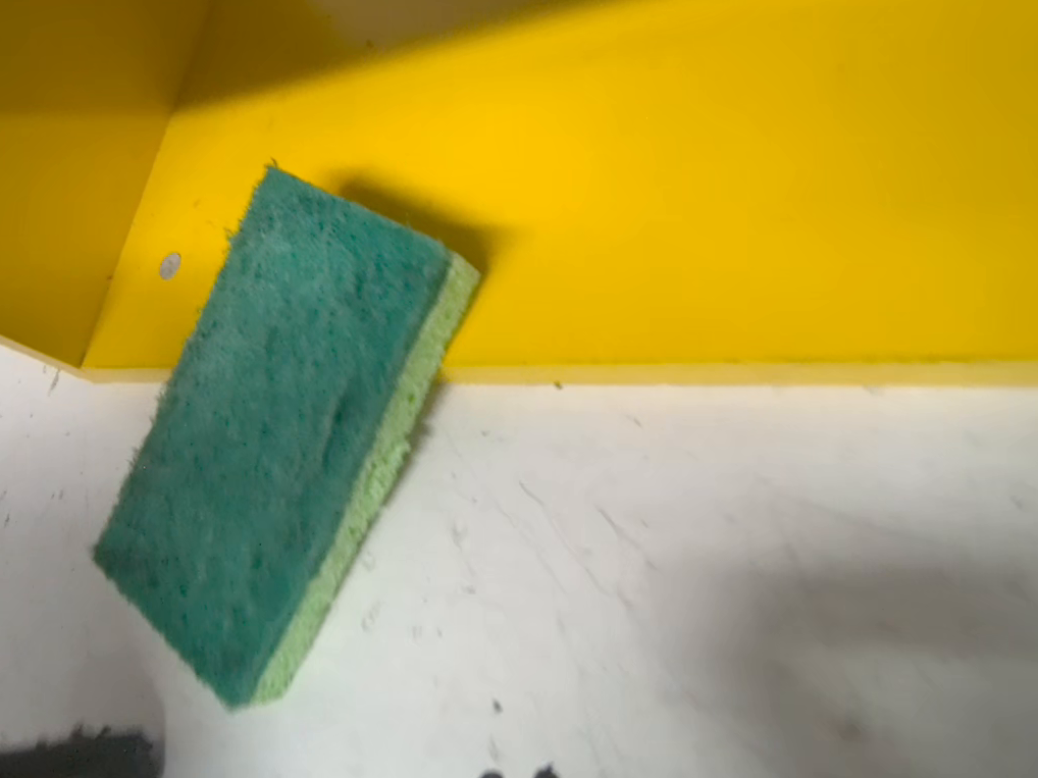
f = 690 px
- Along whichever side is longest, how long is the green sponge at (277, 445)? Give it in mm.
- 114 mm.
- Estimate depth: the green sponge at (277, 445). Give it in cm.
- 17.1 cm.
